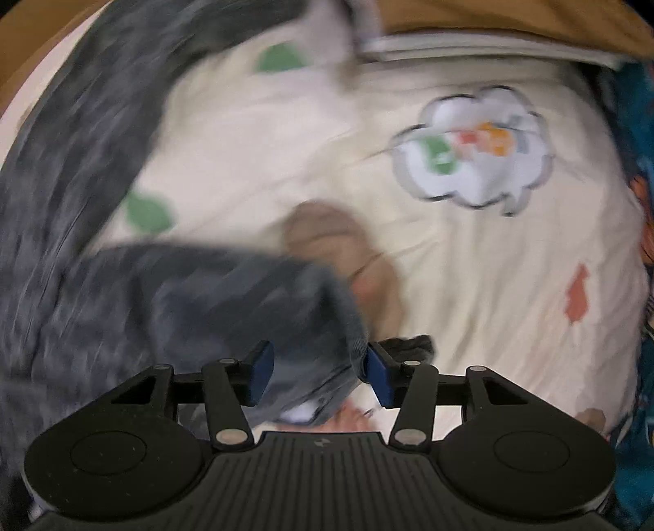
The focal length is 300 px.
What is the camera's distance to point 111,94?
218 millimetres

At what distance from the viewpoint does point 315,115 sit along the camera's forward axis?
0.236m

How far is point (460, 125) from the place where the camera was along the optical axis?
22.5cm

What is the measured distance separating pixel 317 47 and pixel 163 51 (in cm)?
15.5

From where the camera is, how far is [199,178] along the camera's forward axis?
0.254 m

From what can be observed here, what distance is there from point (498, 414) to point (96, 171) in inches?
14.45

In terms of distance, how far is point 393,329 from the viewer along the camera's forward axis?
25.4 cm

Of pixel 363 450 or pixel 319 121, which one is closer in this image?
pixel 363 450

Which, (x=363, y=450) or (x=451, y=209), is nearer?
(x=363, y=450)

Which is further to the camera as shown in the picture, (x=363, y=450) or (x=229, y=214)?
(x=229, y=214)

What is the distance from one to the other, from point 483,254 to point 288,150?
0.196 m

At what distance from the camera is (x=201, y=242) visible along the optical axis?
0.854 feet

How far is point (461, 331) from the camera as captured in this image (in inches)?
10.12

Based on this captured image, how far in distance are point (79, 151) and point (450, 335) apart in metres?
0.429

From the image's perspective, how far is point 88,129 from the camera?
224 mm

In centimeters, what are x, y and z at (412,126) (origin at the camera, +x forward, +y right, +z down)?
(23.1, 8.0, -12.5)

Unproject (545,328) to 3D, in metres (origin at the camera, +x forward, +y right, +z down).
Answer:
(0.242, 0.231, 0.059)

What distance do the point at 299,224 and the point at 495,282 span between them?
18.6cm

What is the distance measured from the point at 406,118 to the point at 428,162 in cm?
4.4

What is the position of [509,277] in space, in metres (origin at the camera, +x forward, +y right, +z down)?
(0.242, 0.176, 0.006)

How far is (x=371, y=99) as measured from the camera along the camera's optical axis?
0.229 m
